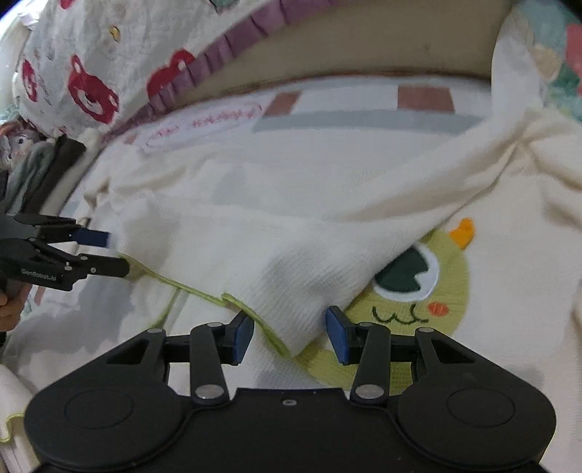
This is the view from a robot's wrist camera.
Q: How far from the camera would you say the cream sleeve seen at (291,254) is? Round it.
A: approx. 15 centimetres
Q: What's farther from the viewpoint: the spot at (211,247) or the mat seen at (204,123)?
A: the mat seen at (204,123)
Q: Tell me how far it is between the cream sleeve seen at (291,254) and the mat seen at (204,123). Round it.
A: approx. 35 centimetres
Q: What is the depth value of the spot at (265,55)? Round it.
A: approx. 35 centimetres
Q: For the log: distance between the spot at (230,245) and the spot at (211,247)? Round it.
A: approx. 2 centimetres
Q: Please identify which of the spot at (206,278) and the spot at (261,367) is nearest the camera.
A: the spot at (261,367)
Q: What distance separates the spot at (230,245) from the camera? Round it.
A: approx. 22 centimetres
Q: Say the depth of the spot at (216,57). Round it.
A: approx. 37 centimetres
